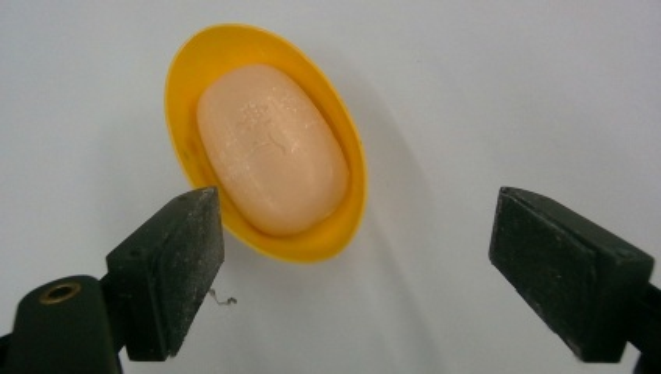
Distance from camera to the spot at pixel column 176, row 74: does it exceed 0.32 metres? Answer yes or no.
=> No
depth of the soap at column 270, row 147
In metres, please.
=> About 0.151 metres
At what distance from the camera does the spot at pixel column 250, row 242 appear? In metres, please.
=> About 0.149 metres
